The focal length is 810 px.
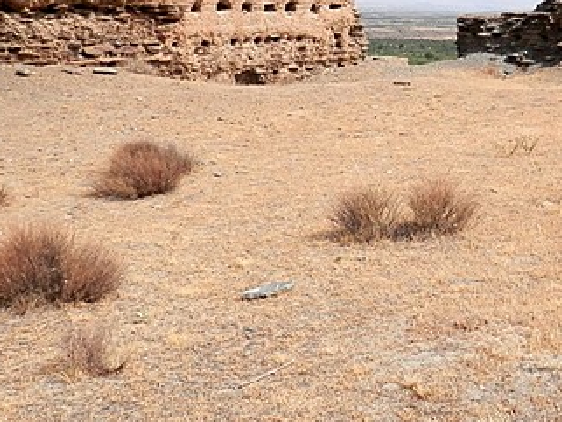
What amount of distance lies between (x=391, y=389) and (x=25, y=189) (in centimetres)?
767

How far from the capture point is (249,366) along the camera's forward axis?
5527mm

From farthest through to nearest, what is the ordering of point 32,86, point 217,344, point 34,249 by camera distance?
1. point 32,86
2. point 34,249
3. point 217,344

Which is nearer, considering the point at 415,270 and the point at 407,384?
the point at 407,384

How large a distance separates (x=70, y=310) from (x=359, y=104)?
12173 mm

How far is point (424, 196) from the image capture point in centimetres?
832

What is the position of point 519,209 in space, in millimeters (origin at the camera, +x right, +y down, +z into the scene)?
(2717, -6, 9012)

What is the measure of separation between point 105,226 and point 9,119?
708 centimetres

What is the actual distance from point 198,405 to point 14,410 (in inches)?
41.3

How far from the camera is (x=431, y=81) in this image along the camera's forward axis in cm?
2180

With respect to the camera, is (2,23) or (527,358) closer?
(527,358)

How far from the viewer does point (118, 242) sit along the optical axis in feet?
28.4

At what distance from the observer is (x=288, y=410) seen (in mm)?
4854

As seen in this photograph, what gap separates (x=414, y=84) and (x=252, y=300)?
15.1 metres

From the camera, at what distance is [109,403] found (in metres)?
5.18

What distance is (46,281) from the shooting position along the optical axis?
7.04 m

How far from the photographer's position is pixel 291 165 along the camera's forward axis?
40.4 ft

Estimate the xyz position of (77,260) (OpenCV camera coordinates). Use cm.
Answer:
(-161, 37, 711)

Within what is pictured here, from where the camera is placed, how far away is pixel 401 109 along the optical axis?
56.8ft

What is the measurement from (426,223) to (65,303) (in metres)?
3.49

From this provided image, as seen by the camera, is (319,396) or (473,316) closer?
(319,396)

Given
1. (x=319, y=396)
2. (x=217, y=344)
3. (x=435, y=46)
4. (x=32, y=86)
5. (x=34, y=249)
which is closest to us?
(x=319, y=396)

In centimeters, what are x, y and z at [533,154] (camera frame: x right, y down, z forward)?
(388, -85, 1206)
